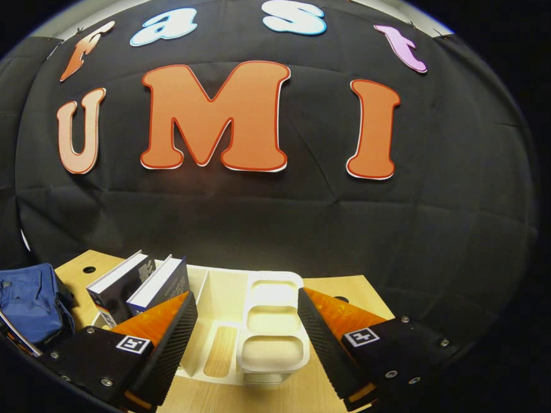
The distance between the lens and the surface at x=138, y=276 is 24.3 centimetres.
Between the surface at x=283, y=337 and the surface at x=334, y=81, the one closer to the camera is the surface at x=283, y=337.
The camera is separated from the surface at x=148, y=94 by 33.5 centimetres.
